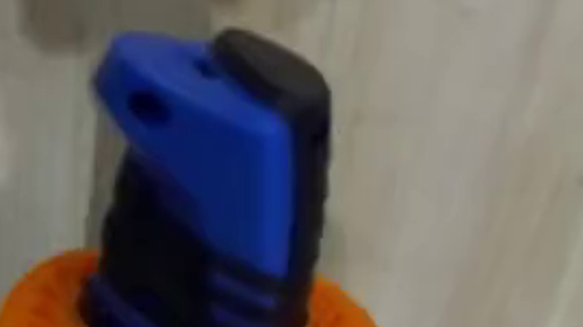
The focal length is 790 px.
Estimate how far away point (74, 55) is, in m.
0.282
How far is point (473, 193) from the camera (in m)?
0.342
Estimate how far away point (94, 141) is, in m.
0.298
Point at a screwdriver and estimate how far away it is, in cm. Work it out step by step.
Pixel: (211, 182)
Opposite edges: (100, 268), (310, 278)
Apparent span = sqrt((310 - 100)^2 + (278 - 268)^2) = 210 px
Physical span: about 4.5 cm
Depth = focal length * physical span / apparent span = 790 * 4.5 / 210 = 16.9 cm
